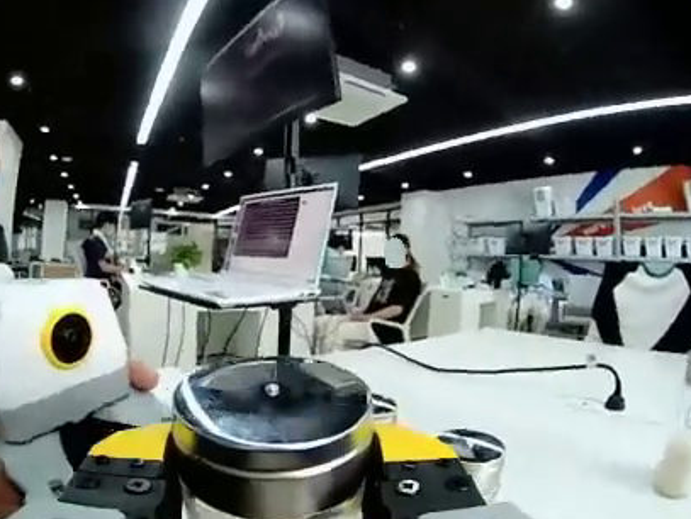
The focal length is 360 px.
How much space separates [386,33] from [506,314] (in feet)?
10.46

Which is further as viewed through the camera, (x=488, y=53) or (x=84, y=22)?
(x=488, y=53)

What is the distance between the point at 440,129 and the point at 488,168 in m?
1.35

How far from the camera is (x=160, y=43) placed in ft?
8.00

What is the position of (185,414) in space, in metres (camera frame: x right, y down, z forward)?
(-0.039, 0.040, 0.077)

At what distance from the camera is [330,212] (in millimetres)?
765

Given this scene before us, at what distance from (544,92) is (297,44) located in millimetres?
3626

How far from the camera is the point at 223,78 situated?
2.928 ft

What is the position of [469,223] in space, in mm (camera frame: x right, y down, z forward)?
(1903, -550, 5225)

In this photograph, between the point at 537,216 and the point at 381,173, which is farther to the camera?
the point at 381,173

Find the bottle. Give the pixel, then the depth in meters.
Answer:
(274, 499), 0.070 meters

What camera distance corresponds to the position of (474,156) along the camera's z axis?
16.650 ft

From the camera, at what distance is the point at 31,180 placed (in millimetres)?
4171

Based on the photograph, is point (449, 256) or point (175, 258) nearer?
point (175, 258)

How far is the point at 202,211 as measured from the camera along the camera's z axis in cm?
519.6

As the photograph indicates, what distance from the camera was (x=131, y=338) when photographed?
1765 millimetres

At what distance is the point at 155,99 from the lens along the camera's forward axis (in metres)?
2.84

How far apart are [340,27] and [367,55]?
0.45 metres
